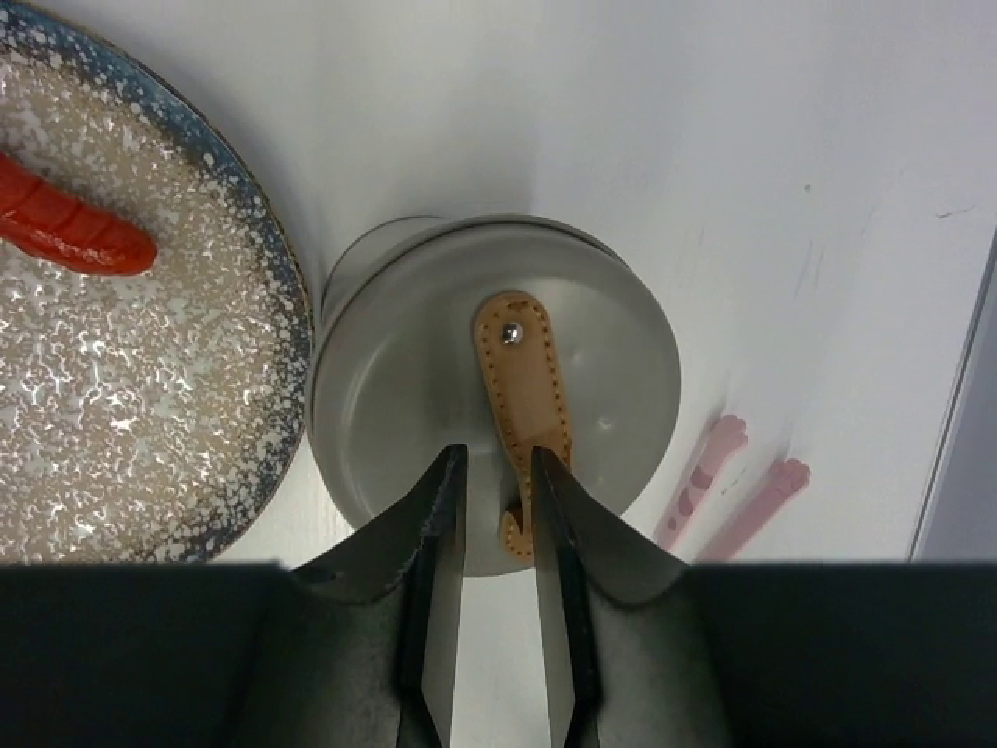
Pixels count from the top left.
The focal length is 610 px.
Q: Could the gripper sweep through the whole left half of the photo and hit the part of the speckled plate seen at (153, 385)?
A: yes
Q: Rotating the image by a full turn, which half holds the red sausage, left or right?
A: left
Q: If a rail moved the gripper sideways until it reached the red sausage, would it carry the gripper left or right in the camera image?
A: left
